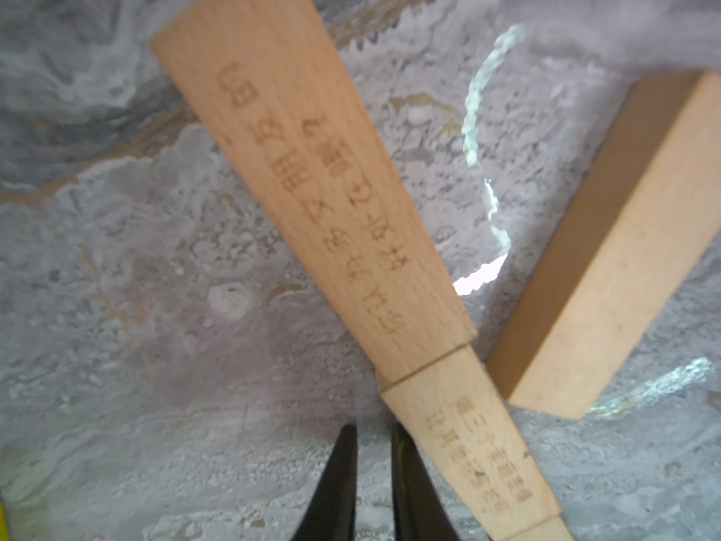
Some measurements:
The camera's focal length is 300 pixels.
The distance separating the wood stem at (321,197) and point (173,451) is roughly 9.2 cm.
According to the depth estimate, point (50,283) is 7.5 cm from the camera.
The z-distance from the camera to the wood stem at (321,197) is 5.5 cm.
